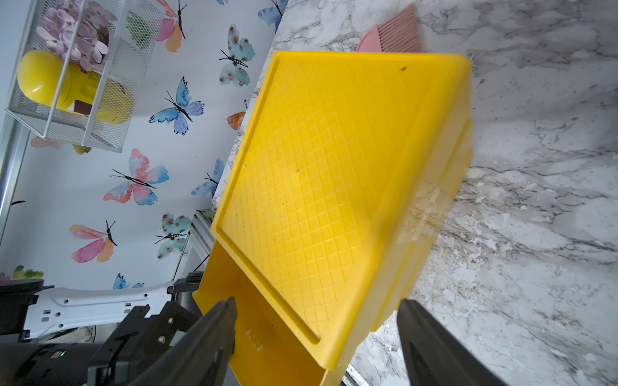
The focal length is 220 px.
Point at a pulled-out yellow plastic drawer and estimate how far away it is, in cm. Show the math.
Pixel: (355, 156)
Opposite edges: (291, 332), (391, 53)
Apparent span = √((391 - 291)² + (332 - 53)²) = 296 px
Actual span ≈ 20.3 cm
Distance from the camera = focal length · actual span / apparent span = 220 · 20.3 / 296 = 15.1 cm
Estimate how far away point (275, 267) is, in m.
0.189
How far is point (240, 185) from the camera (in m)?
0.237
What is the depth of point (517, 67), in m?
0.286
